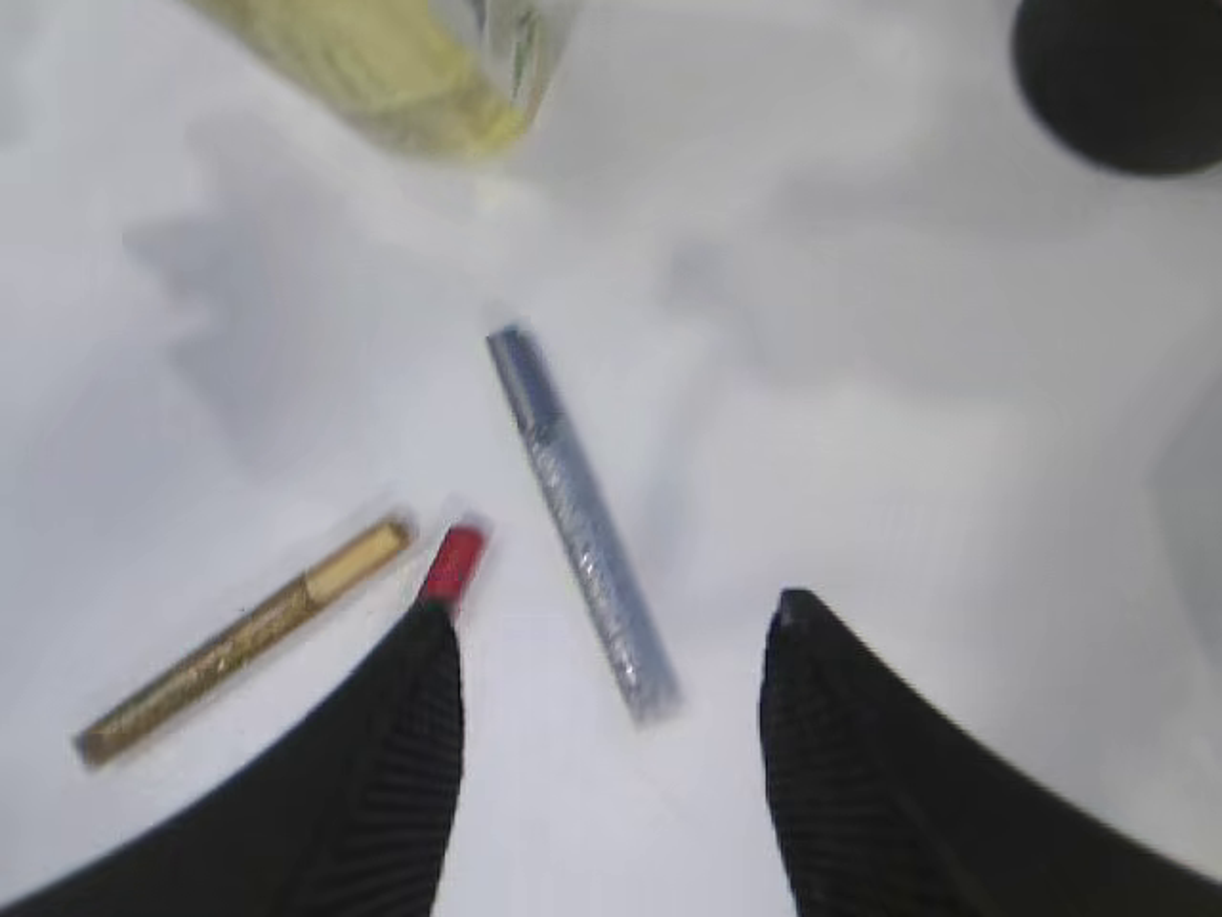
I'm about to grab the silver glue pen. How wide is it? Report lengths in centimeters. Just the number.
1.7
Give me the depth of the counter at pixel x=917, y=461. Report lengths in centimeters. Just the number.
28.3
What is the Euclidean distance between the silver glue pen at pixel x=577, y=518 and the counter? Report lengths in centimeters. Just the number.
10.4
From this vantage point, how far off is the silver glue pen? Report lengths in centimeters. Just the number.
28.5
